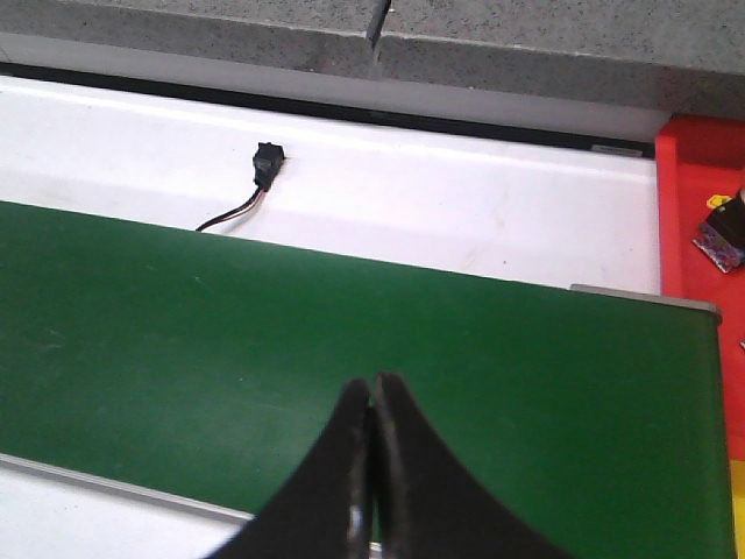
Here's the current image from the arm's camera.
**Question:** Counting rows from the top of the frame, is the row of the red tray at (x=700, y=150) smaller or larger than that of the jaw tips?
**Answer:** smaller

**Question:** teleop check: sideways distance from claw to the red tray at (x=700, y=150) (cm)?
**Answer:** 24.2 cm to the right

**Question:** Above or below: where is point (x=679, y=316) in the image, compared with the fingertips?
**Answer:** above

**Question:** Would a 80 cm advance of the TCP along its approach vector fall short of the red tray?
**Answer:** no

